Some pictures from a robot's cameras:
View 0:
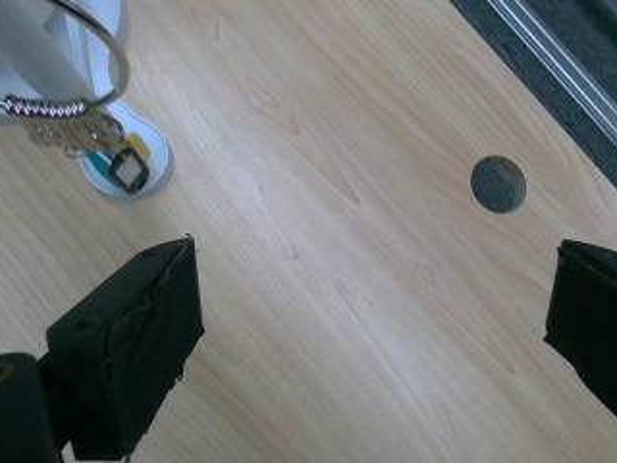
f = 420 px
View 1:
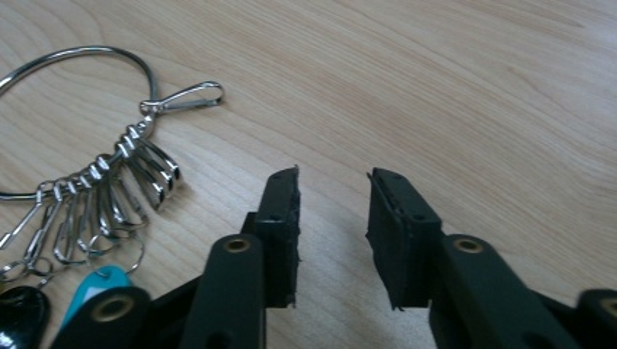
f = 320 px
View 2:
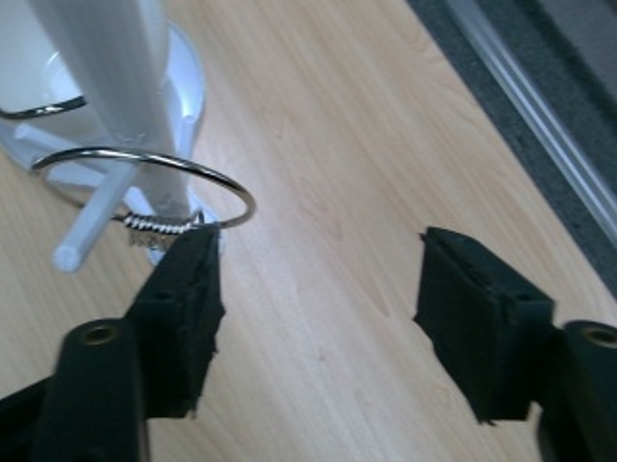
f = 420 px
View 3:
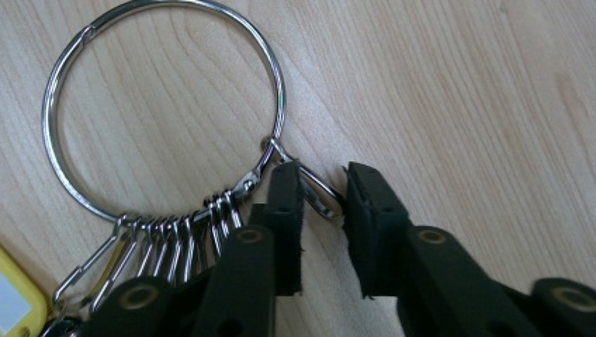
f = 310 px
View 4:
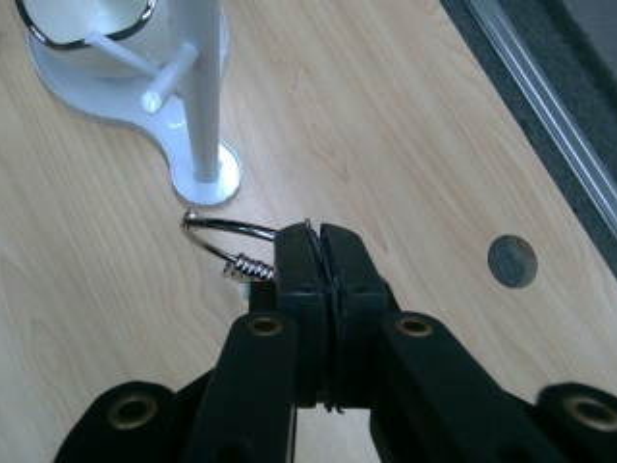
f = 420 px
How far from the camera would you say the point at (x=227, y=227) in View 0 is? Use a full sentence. Along the camera's viewing axis, the point at (x=227, y=227) in View 0 is 30.6 cm out.
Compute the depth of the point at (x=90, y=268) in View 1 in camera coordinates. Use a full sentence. The point at (x=90, y=268) in View 1 has a depth from the camera of 11.4 cm.
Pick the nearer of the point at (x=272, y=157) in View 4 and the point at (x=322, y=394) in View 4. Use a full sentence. Measured from the camera, the closer of the point at (x=272, y=157) in View 4 and the point at (x=322, y=394) in View 4 is the point at (x=322, y=394) in View 4.
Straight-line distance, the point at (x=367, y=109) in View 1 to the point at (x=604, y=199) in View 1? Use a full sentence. A straight line from the point at (x=367, y=109) in View 1 to the point at (x=604, y=199) in View 1 would be 10.6 cm long.
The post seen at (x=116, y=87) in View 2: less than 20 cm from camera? Yes.
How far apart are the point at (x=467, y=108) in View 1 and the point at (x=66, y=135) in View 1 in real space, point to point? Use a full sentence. The point at (x=467, y=108) in View 1 and the point at (x=66, y=135) in View 1 are 18.8 cm apart.
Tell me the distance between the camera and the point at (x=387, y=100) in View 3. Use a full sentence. From the lens, the point at (x=387, y=100) in View 3 is about 11.9 cm away.
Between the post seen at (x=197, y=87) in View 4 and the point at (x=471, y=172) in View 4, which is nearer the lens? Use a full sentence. In the depth comparison of the point at (x=471, y=172) in View 4 and the post seen at (x=197, y=87) in View 4, the closer one is the post seen at (x=197, y=87) in View 4.
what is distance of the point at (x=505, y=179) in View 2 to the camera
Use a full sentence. Along the camera's viewing axis, the point at (x=505, y=179) in View 2 is 39.1 cm out.
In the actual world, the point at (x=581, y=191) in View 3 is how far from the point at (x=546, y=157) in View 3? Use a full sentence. The distance from the point at (x=581, y=191) in View 3 to the point at (x=546, y=157) in View 3 is 1.9 cm.
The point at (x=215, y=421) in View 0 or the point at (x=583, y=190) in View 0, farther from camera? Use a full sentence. Comparing how far the point at (x=215, y=421) in View 0 and the point at (x=583, y=190) in View 0 are from the camera, the farther is the point at (x=583, y=190) in View 0.
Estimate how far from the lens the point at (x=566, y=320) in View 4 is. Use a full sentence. The z-distance from the camera to the point at (x=566, y=320) in View 4 is 39.6 cm.
